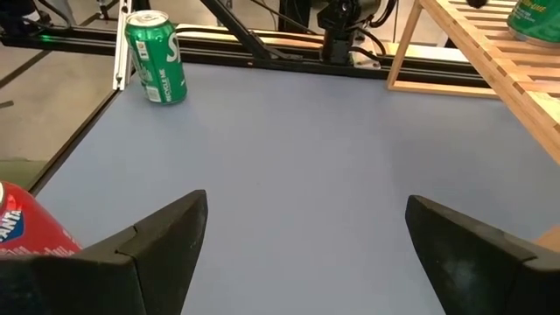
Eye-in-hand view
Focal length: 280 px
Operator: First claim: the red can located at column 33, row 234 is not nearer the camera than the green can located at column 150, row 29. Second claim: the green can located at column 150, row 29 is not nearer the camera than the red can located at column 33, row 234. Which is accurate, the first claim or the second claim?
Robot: the second claim
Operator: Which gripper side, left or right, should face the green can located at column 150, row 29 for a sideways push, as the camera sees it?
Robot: left
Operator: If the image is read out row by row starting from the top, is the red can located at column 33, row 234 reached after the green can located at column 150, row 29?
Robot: yes
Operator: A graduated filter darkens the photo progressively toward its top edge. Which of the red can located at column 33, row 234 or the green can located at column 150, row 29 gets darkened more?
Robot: the green can
